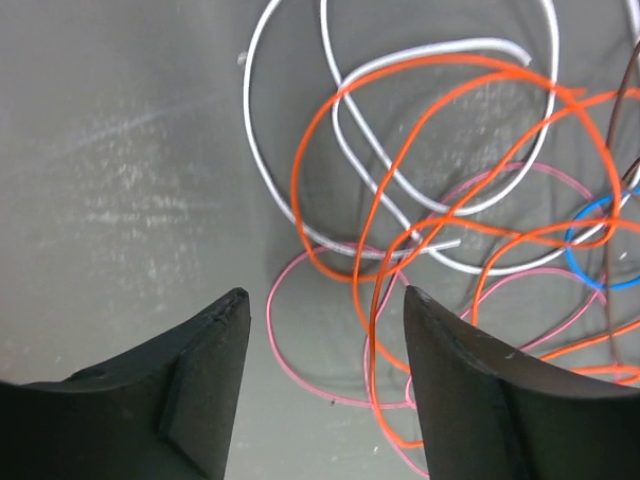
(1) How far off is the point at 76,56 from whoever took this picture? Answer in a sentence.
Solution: Seen from the camera, the point at 76,56 lies at a depth of 140 mm.
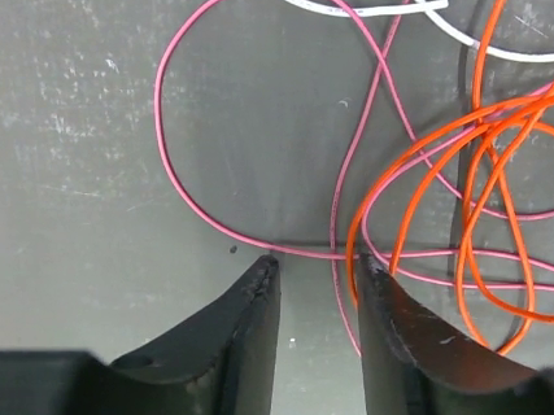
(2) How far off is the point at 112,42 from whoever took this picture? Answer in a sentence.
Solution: Seen from the camera, the point at 112,42 lies at a depth of 131 mm.
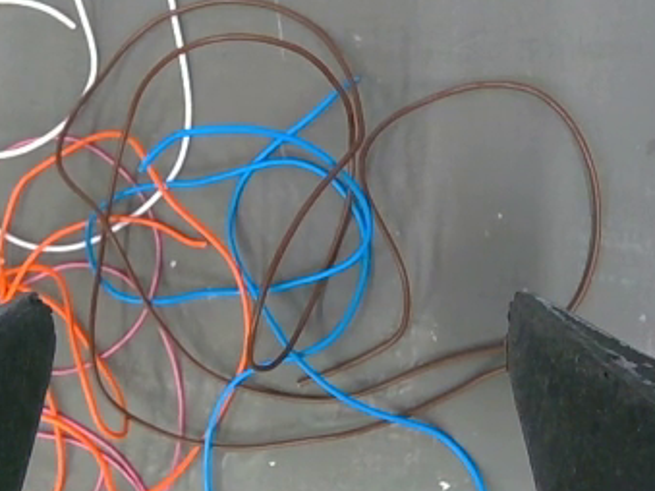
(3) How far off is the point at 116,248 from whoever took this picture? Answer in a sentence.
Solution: Seen from the camera, the point at 116,248 lies at a depth of 258 mm.
